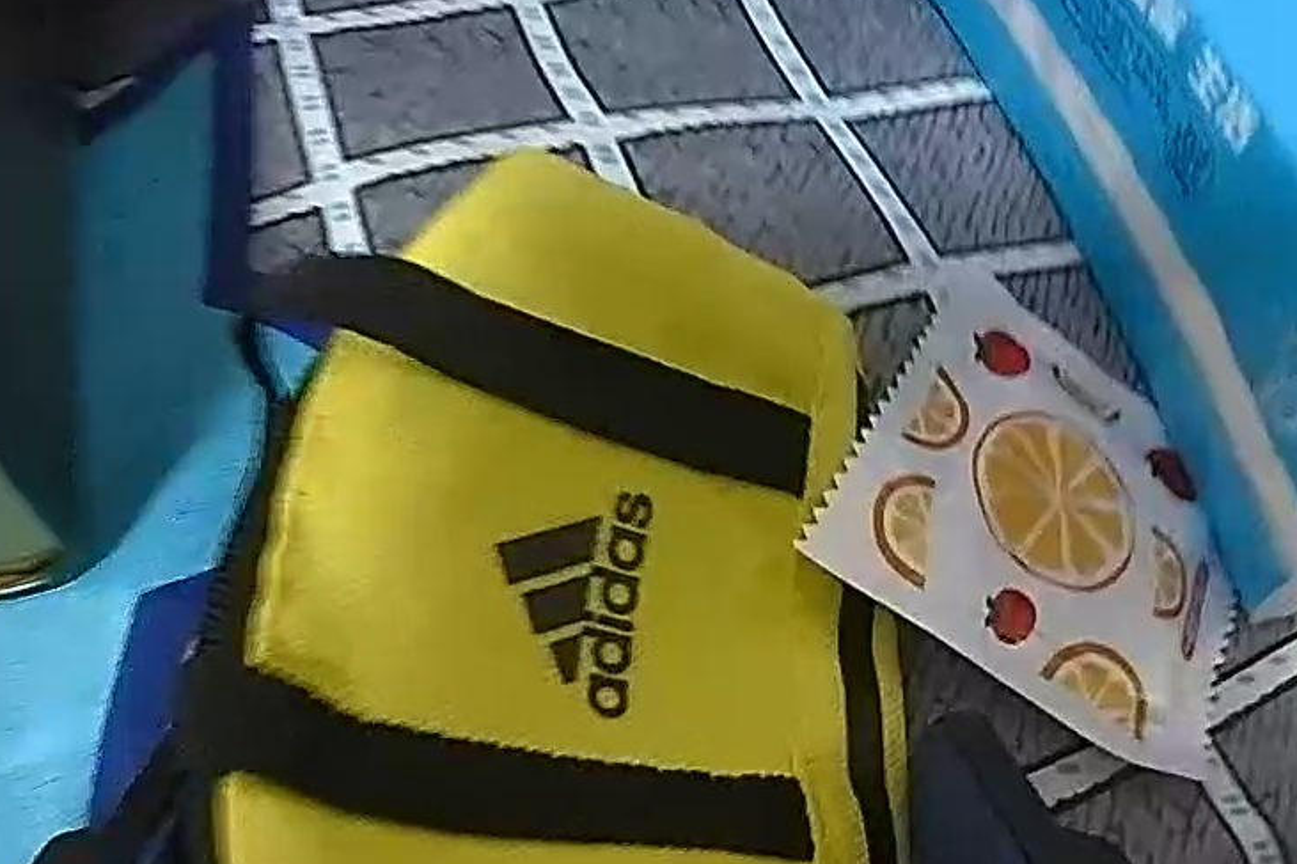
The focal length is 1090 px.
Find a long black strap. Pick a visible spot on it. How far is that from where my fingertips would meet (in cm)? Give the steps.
Where the fingertips would meet: pixel (580, 726), depth: about 13.1 cm
Long black strap: pixel (497, 350), depth: about 12.0 cm
Ahead = object depth - fingertip depth = 12.0 - 13.1 = -1.1 cm
Right of the fingertips: about -0.9 cm
Down from the fingertips: about -4.5 cm
Straight-line distance = sqrt(ahead^2 + right^2 + down^2) = sqrt((-1.1)^2 + (-0.9)^2 + (-4.5)^2) = 4.7 cm
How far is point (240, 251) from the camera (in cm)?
15.8
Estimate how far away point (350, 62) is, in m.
0.17
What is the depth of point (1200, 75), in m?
0.13
